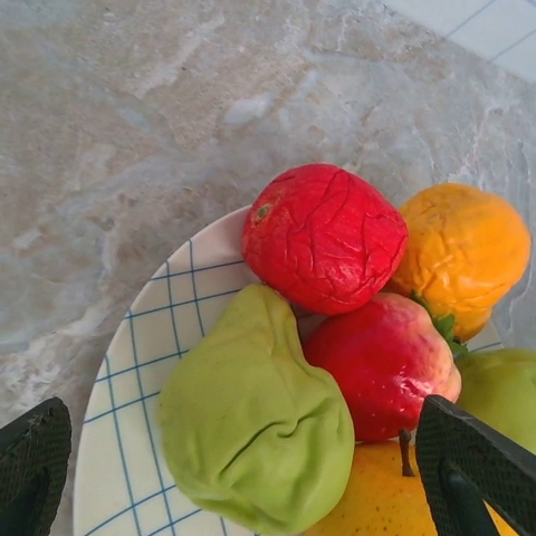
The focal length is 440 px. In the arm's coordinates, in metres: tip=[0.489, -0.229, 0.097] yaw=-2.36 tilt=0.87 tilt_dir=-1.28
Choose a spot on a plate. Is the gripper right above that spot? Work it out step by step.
Plate: at (122, 447)
Spot straight below the gripper: (175, 412)
Gap right in the image ≈ -0.006 m
Gap up in the image ≈ -0.014 m
Image right, in the arm's axes = (cos(yaw), sin(yaw)) = (cos(-2.36), sin(-2.36)) = (-0.710, -0.704)
Image up, in the arm's axes = (-sin(yaw), cos(yaw)) = (0.704, -0.710)
Move = gap right × image right + gap up × image up = -0.006 × (-0.710, -0.704) + (-0.014) × (0.704, -0.710) = (-0.006, 0.014) m
Target = tip + move = (0.489, -0.229) + (-0.006, 0.014) = (0.483, -0.215) m
Length of the move = √((-0.006)² + 0.014²) = 0.015 m
Lined up (within 0.02 m)? 0.015 < 0.02, so yes
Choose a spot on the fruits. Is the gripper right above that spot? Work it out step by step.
Fruits: at (325, 237)
Spot straight below the gripper: (175, 412)
Gap right in the image ≈ 0.052 m
Gap up in the image ≈ 0.060 m
Image right, in the arm's axes = (cos(yaw), sin(yaw)) = (cos(-2.36), sin(-2.36)) = (-0.710, -0.704)
Image up, in the arm's axes = (-sin(yaw), cos(yaw)) = (0.704, -0.710)
Move = gap right × image right + gap up × image up = 0.052 × (-0.710, -0.704) + 0.060 × (0.704, -0.710) = (0.005, -0.079) m
Target = tip + move = (0.489, -0.229) + (0.005, -0.079) = (0.494, -0.308) m
Length of the move = √(0.005² + (-0.079)²) = 0.079 m
Lined up (within 0.02 m)? 0.079 ≥ 0.02, so no
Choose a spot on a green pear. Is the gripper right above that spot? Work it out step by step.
Green pear: at (256, 424)
Spot straight below the gripper: (175, 412)
Gap right in the image ≈ 0.019 m
Gap up in the image ≈ -0.003 m
Image right, in the arm's axes = (cos(yaw), sin(yaw)) = (cos(-2.36), sin(-2.36)) = (-0.710, -0.704)
Image up, in the arm's axes = (-sin(yaw), cos(yaw)) = (0.704, -0.710)
Move = gap right × image right + gap up × image up = 0.019 × (-0.710, -0.704) + (-0.003) × (0.704, -0.710) = (-0.016, -0.011) m
Target = tip + move = (0.489, -0.229) + (-0.016, -0.011) = (0.473, -0.240) m
Length of the move = √((-0.016)² + (-0.011)²) = 0.019 m
Lined up (within 0.02 m)? 0.019 < 0.02, so yes
